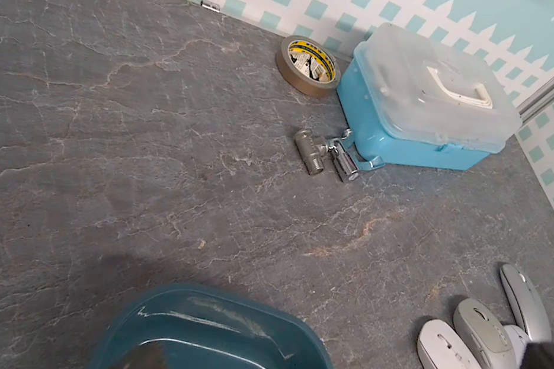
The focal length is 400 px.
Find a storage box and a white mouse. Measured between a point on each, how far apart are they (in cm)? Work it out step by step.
Storage box: at (427, 107), depth ≈ 49.9 cm
White mouse: at (451, 366), depth ≈ 41.1 cm
Offset in the image plane ≈ 25.9 cm
Depth offset = 49.9 − 41.1 = 8.8 cm
Distance = √(offset in the image plane² + depth offset²) = √(25.9² + 8.8²) = 27.4 cm
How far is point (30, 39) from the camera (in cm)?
39.1
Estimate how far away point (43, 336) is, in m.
0.272
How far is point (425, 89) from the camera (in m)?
0.497
